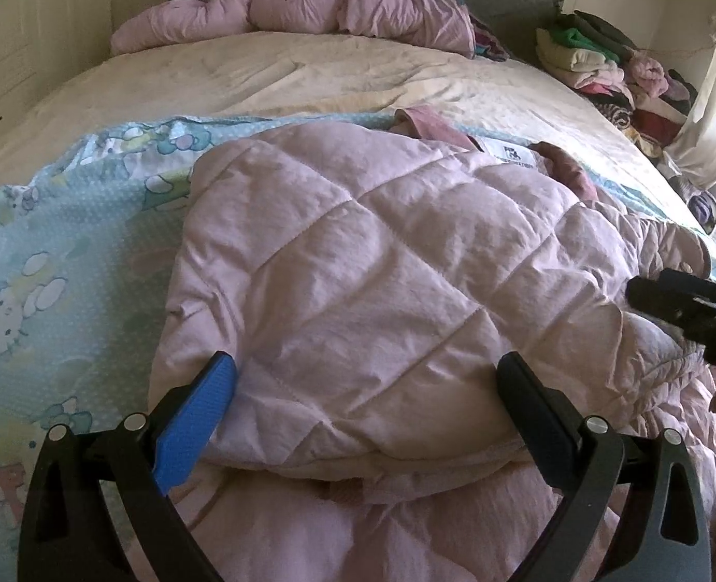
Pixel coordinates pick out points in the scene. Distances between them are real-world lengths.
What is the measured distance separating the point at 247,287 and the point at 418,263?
0.07m

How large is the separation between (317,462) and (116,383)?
0.415 ft

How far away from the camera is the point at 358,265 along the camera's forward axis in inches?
4.63

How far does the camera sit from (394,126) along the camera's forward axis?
259 millimetres

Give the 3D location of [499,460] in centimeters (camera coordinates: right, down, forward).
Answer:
(5.1, 6.3, 9.7)

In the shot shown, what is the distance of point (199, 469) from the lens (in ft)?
0.31

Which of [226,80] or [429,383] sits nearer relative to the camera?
[429,383]

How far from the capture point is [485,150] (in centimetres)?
26.8

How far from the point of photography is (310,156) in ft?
0.49

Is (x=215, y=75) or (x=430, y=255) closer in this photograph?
(x=430, y=255)

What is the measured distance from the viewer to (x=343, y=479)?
0.10 meters

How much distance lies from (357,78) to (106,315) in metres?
0.53

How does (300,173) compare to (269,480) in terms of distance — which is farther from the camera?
(300,173)

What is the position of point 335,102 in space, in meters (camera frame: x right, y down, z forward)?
(-0.032, -0.251, 0.376)

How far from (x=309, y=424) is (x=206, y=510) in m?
0.06

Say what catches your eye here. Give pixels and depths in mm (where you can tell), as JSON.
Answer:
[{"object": "pink quilted jacket", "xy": [379, 281], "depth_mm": 114}, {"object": "light-blue cartoon blanket", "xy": [54, 261]}]

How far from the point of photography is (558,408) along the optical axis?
0.07 metres

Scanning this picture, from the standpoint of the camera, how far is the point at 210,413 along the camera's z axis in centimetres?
8.3
